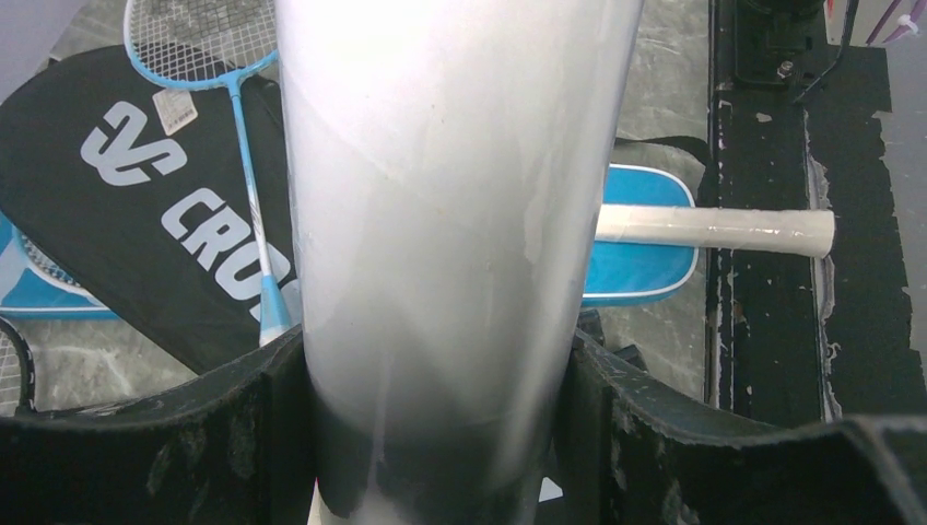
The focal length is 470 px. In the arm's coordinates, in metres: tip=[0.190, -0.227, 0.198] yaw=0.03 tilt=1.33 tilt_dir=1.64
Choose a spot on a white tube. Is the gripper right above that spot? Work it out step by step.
White tube: at (796, 230)
Where the gripper would land: (443, 320)
Error right in the image ≈ 0.194 m
Error up in the image ≈ 0.098 m
Image right, in the arm's axes = (cos(yaw), sin(yaw)) = (cos(0.03), sin(0.03)) = (1.000, 0.030)
Image up, in the arm's axes = (-sin(yaw), cos(yaw)) = (-0.030, 1.000)
Move = error right · image right + error up · image up = 0.194 · (1.000, 0.030) + 0.098 · (-0.030, 1.000) = (0.191, 0.104) m
Goal = tip + move = (0.190, -0.227) + (0.191, 0.104) = (0.381, -0.123) m
Distance to move = √(0.191² + 0.104²) = 0.217 m
Lined up (within 0.02 m)? 0.217 ≥ 0.02, so no
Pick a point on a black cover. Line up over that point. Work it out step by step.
Black cover: at (87, 218)
Where the gripper would land: (443, 320)
Error right in the image ≈ -0.333 m
Error up in the image ≈ 0.151 m
Image right, in the arm's axes = (cos(yaw), sin(yaw)) = (cos(0.03), sin(0.03)) = (1.000, 0.030)
Image up, in the arm's axes = (-sin(yaw), cos(yaw)) = (-0.030, 1.000)
Move = error right · image right + error up · image up = -0.333 · (1.000, 0.030) + 0.151 · (-0.030, 1.000) = (-0.338, 0.141) m
Goal = tip + move = (0.190, -0.227) + (-0.338, 0.141) = (-0.148, -0.086) m
Distance to move = √((-0.338)² + 0.141²) = 0.366 m
Lined up before moving (within 0.02 m)? 0.366 ≥ 0.02, so no
